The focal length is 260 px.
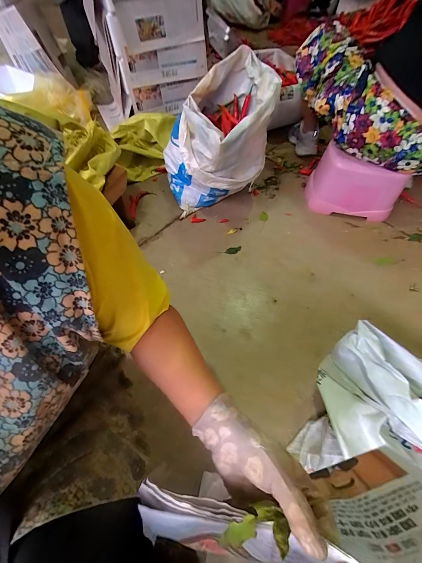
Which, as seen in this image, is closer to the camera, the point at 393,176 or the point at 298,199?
the point at 393,176

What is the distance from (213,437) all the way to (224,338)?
1.695 ft

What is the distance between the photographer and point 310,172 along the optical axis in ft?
3.73

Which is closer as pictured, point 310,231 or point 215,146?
point 215,146

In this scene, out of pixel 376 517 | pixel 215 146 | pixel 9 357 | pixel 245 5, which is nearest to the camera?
pixel 9 357

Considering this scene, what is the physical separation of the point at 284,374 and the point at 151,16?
4.219ft

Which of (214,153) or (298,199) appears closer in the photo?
(214,153)

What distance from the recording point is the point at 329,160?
3.132 ft

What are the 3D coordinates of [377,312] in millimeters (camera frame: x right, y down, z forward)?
(545, 100, 859)

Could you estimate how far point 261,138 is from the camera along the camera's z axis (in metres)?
0.79

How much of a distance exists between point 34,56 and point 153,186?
81.7cm

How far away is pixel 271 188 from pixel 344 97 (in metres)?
0.37

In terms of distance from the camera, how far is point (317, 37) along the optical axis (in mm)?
853

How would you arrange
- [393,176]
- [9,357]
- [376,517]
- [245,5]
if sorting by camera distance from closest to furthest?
1. [9,357]
2. [376,517]
3. [393,176]
4. [245,5]

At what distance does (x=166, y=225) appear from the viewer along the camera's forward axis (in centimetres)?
98.4

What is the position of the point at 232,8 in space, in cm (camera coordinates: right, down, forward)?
(13.2, -167.1, 160.6)

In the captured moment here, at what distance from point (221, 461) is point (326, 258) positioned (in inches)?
32.25

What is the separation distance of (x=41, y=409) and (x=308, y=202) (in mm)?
1109

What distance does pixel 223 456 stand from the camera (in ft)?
0.91

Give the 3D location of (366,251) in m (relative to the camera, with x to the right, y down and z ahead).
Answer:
(0.565, -0.110, 0.956)

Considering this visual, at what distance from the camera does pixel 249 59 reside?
0.84m

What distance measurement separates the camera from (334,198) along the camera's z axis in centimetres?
106.9

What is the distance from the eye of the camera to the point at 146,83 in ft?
3.59
